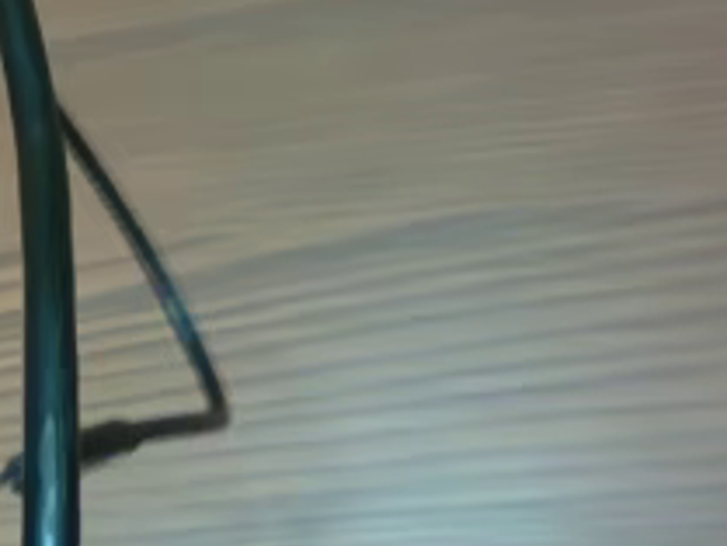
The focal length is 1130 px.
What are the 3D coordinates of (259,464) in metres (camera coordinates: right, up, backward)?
(-0.035, -0.065, -0.383)

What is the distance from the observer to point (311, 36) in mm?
452

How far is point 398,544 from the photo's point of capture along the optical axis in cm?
37.3

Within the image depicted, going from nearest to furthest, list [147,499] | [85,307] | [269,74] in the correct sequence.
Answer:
[147,499]
[85,307]
[269,74]

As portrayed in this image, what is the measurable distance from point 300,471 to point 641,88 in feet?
0.60

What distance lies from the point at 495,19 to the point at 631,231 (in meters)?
0.10

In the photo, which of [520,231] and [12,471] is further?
[520,231]

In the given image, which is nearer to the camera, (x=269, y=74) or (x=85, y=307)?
(x=85, y=307)

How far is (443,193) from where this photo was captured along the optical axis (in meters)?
0.42

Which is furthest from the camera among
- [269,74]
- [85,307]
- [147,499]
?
[269,74]

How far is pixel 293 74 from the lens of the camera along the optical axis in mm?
445

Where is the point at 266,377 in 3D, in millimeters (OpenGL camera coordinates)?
(-34, -36, -395)

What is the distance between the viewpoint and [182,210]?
1.386ft

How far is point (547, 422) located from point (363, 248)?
86mm

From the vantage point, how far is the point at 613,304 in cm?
40.7

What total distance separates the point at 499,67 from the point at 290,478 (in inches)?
6.76

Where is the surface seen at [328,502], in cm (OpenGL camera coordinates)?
(-1.2, -7.6, -37.8)

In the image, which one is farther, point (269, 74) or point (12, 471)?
point (269, 74)

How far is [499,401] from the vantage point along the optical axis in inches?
15.45

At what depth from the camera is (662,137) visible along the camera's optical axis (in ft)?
1.42

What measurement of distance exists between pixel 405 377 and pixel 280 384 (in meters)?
0.04

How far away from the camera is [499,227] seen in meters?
0.42

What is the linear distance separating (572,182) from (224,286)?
0.410 ft
